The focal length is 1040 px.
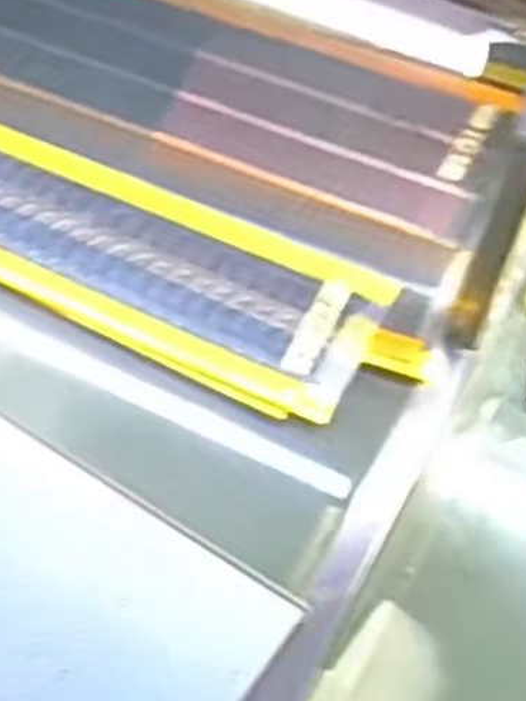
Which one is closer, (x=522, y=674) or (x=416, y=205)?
(x=522, y=674)

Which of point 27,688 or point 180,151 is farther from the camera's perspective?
point 180,151

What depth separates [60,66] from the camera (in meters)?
1.126

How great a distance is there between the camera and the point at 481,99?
42.39 inches

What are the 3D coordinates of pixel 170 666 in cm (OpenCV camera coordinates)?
(-6.4, 21.8, 70.0)

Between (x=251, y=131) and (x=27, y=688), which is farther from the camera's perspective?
(x=251, y=131)

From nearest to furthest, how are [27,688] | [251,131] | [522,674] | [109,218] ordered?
1. [27,688]
2. [522,674]
3. [109,218]
4. [251,131]

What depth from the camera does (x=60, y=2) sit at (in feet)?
3.770

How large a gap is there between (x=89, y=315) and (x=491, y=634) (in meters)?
0.435

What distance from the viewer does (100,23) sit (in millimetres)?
1139

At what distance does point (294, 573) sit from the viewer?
0.762 m

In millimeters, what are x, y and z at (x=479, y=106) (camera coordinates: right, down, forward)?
(214, -240, 1076)

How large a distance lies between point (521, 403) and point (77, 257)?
1.326 ft

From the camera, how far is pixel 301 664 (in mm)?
707

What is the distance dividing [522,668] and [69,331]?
47.7 centimetres

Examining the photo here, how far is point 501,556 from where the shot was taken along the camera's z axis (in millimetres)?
822

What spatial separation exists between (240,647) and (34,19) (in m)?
0.743

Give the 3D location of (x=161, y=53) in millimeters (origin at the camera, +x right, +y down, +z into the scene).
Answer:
(-108, -313, 1136)

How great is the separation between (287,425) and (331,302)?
0.129 m

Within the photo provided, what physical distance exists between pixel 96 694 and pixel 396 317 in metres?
0.427

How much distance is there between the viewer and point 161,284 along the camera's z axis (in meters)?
0.906

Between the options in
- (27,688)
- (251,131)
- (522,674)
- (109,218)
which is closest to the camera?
(27,688)

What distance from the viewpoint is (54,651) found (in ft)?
2.310
